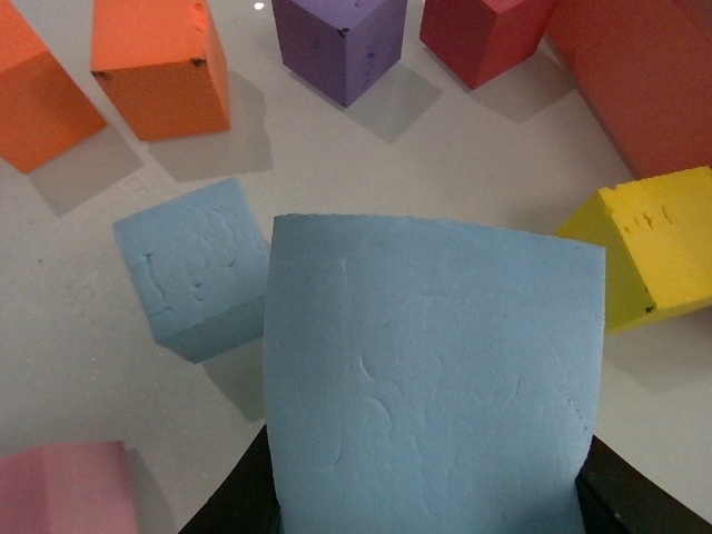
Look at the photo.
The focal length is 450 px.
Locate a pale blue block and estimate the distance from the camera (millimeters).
<434, 379>, 68 mm
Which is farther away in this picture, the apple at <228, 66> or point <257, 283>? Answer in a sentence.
This photo doesn't show any apple.
